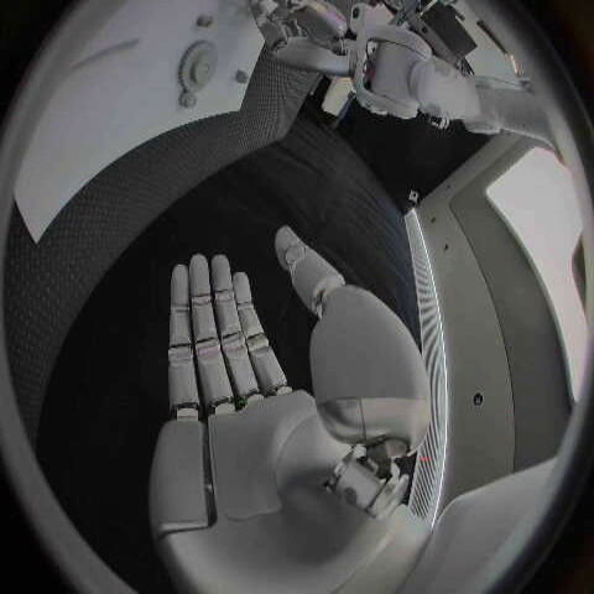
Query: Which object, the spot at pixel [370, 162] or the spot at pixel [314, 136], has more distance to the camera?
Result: spot at pixel [370, 162]
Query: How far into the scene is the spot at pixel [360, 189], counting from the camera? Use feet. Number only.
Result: 5.2
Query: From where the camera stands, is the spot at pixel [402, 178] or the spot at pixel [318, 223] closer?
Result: spot at pixel [318, 223]
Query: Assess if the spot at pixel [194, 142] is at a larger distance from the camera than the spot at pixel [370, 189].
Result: no
